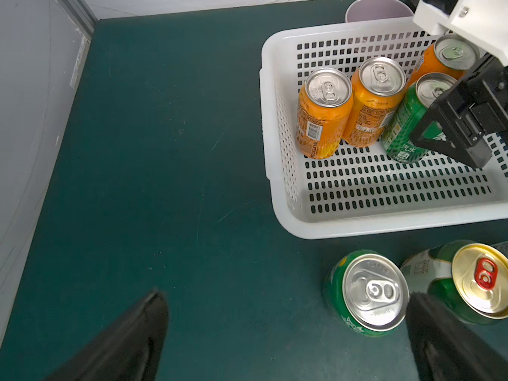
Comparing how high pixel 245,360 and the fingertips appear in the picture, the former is lower.
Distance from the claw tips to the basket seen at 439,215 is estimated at 8.1 inches.
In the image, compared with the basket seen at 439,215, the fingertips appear lower.
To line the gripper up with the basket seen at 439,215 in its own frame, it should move 5.7 inches to the right and 2.5 inches down.
